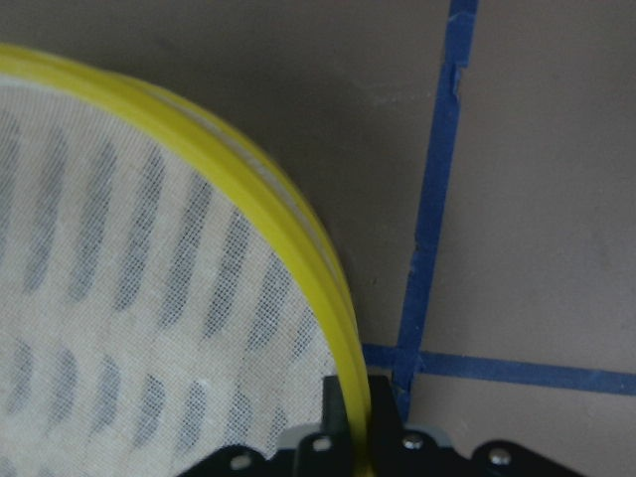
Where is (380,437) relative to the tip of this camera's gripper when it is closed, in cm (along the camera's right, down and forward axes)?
(0.4, -0.7, -4.2)

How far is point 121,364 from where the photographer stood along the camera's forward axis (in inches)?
6.36

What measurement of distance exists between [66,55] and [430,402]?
20.1 centimetres

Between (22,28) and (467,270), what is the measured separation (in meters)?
0.194

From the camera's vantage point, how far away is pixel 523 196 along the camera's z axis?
0.180 m

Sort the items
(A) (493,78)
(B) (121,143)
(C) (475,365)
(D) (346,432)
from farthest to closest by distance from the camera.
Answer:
(C) (475,365), (A) (493,78), (B) (121,143), (D) (346,432)

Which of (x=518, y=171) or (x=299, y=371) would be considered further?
(x=518, y=171)

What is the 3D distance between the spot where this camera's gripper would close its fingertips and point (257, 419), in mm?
34

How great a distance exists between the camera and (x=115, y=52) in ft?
0.563

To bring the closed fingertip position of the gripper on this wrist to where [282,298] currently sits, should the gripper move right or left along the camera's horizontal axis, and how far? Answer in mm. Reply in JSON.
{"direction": "left", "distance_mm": 24}

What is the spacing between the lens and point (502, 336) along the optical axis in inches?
7.53

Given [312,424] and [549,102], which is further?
[549,102]

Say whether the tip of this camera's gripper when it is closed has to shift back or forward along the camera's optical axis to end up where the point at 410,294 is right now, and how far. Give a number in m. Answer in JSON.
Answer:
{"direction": "forward", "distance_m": 0.028}

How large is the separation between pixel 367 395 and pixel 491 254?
8.7 centimetres

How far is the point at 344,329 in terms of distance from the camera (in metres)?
0.122

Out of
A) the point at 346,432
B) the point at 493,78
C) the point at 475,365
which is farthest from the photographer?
the point at 475,365

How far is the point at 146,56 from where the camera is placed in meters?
0.172

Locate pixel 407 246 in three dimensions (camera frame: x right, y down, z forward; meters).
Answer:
(0.035, 0.003, 0.184)

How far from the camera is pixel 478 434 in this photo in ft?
0.657

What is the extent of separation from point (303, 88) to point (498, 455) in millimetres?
134

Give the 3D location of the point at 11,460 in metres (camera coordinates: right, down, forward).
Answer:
(-0.114, 0.082, 0.169)

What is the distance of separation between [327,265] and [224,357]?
2.28 inches

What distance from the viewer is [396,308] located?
0.189m

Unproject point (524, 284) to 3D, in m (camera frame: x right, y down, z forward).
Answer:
(0.082, 0.019, 0.187)

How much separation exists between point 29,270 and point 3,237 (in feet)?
0.045

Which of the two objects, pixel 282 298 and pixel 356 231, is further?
pixel 356 231

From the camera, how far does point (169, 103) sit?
0.120m
